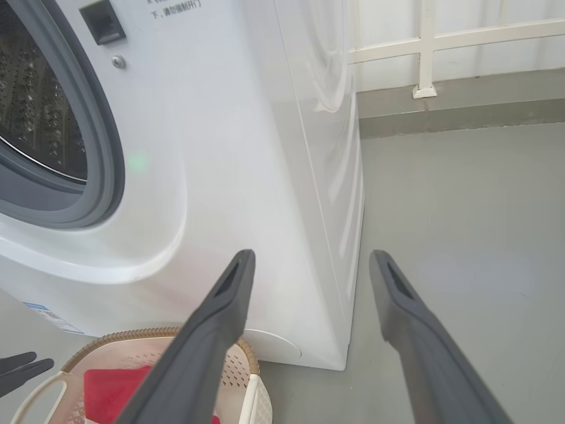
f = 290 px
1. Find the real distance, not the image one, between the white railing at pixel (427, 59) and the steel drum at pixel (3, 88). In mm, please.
937 mm
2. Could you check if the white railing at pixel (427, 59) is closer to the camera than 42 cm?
No
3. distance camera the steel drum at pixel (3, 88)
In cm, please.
45.0 cm
